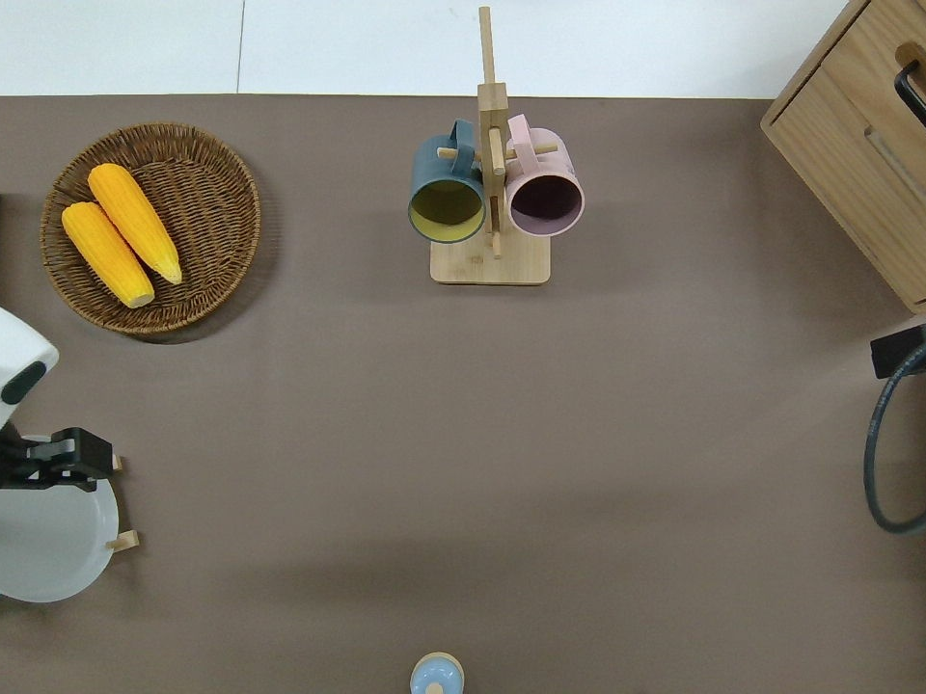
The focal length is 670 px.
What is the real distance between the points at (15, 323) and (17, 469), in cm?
11.8
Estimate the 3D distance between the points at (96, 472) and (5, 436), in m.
0.082
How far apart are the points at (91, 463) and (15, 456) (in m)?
0.050
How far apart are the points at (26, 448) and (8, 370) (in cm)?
9.7
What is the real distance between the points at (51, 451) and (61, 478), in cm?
4.1
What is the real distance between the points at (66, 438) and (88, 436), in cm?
1.8
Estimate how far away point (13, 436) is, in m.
0.452
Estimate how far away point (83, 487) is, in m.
0.541
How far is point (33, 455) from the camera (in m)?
0.476
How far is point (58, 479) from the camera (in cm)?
50.6
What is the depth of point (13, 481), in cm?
47.7
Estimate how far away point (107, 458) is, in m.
0.528
